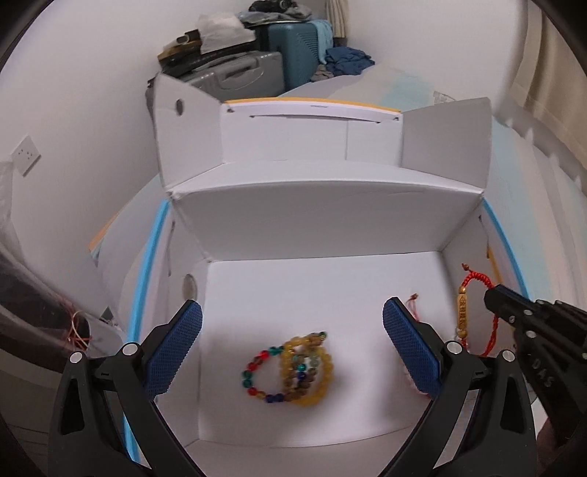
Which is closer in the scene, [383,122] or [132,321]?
[132,321]

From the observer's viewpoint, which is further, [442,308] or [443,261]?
[443,261]

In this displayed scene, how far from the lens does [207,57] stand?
0.501 meters

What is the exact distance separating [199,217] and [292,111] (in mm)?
270

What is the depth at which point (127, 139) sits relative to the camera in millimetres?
568

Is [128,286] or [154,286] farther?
[128,286]

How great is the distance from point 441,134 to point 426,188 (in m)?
0.162

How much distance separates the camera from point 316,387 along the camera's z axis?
195 mm

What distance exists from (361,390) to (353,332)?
0.068 meters

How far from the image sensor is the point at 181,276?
0.200 metres

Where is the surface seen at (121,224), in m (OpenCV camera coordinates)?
(-0.332, -0.033, 0.347)

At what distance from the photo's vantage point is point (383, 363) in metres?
0.208

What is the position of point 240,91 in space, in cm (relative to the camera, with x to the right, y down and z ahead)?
(-16.0, -46.7, 57.8)

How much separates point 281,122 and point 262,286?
0.933 ft

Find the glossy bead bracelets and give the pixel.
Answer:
(290, 369)

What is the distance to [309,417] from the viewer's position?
178mm

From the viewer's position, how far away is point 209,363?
0.210 meters

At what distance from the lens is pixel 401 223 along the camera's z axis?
0.762ft
